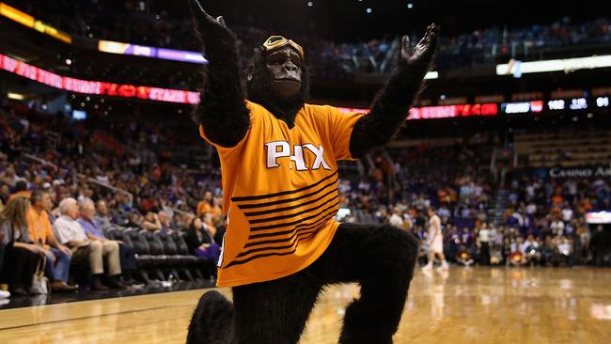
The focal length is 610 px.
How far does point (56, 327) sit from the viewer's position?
4.45m

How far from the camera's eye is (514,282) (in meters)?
10.6

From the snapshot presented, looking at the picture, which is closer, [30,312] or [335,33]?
[30,312]

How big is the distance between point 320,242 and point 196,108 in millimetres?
704

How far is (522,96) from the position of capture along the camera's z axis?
32.2m

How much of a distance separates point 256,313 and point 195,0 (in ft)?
3.75

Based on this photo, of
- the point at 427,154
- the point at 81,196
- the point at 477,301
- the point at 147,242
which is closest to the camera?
the point at 477,301

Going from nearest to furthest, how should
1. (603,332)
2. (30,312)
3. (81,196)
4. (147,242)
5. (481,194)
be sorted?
(603,332), (30,312), (147,242), (81,196), (481,194)

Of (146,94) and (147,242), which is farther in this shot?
(146,94)

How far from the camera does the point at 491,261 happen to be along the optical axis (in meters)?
20.7

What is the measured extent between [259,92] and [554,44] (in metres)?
31.2

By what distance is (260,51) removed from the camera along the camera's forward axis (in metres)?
2.63

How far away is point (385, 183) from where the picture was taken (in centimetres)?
2991

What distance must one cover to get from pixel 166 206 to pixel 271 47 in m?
14.9

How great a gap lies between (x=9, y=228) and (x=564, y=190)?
23.7 meters

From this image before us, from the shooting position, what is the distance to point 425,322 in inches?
187

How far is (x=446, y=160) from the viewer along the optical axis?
107 ft

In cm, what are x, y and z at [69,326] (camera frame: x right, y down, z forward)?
(-176, 115, 453)

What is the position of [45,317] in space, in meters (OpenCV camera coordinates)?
(-2.17, 1.21, 5.08)

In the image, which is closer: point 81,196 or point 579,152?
point 81,196

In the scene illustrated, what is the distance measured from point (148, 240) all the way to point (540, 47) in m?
26.5

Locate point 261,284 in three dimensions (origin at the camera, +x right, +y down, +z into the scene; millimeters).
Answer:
(-166, 426, 2305)

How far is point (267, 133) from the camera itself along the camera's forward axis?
7.87ft
